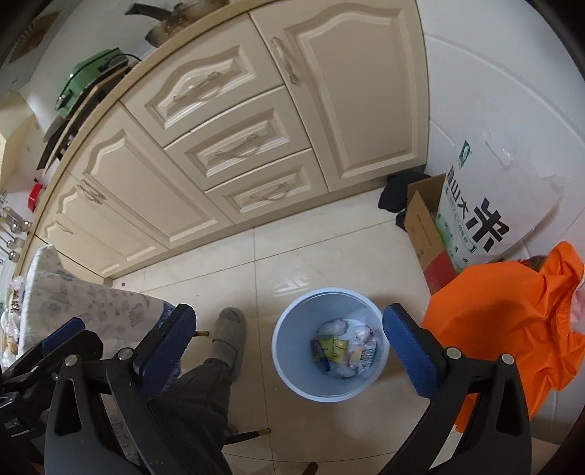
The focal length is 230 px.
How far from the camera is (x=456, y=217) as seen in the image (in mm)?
411

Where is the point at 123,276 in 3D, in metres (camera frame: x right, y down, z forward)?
(-1.150, 0.253, 1.266)

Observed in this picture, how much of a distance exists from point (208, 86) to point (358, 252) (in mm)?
728

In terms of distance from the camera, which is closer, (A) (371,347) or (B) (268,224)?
(A) (371,347)

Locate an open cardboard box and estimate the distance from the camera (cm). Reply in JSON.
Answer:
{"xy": [420, 227], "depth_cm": 59.8}

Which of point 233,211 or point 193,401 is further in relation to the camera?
point 233,211

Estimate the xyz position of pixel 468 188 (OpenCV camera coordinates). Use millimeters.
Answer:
(373, -107, 344)

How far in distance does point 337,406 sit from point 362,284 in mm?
425

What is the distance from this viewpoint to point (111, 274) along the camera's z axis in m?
1.248

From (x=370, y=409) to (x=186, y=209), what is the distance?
3.205ft

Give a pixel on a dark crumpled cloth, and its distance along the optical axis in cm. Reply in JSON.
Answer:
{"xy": [398, 193], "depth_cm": 78.0}

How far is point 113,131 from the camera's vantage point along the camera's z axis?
1.558 feet

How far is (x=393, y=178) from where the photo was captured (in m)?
0.808

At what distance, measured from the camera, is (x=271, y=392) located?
0.644 metres

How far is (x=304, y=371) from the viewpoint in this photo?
1.703 feet

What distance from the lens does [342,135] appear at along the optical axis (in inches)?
25.23

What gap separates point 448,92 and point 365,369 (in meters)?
0.807

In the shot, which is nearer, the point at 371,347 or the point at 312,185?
the point at 371,347

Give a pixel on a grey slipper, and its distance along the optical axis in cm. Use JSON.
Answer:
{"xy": [230, 335], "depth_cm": 73.4}

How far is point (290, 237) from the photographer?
3.074ft

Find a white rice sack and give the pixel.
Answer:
[486,204]
